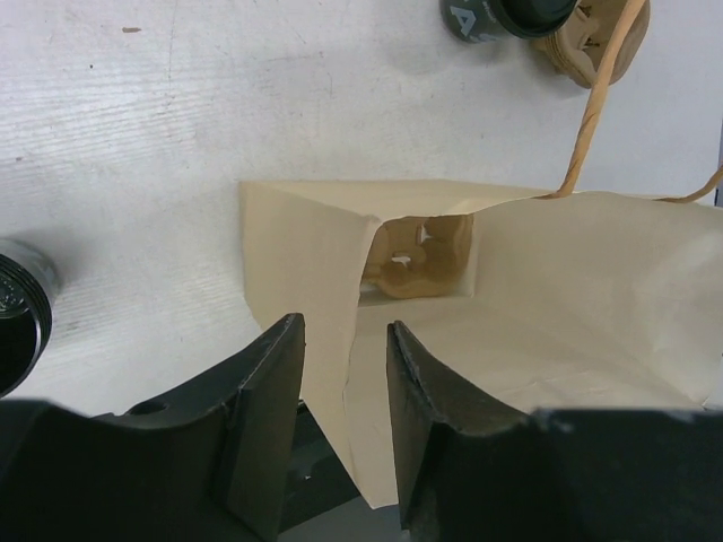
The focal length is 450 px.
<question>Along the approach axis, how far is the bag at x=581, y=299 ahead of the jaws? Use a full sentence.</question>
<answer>Along the tool axis, the bag at x=581, y=299 sits beyond the tool tip by 11.2 cm.</answer>
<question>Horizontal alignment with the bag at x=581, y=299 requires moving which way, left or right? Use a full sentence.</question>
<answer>Horizontally, the bag at x=581, y=299 is offset from the gripper to the right.</answer>
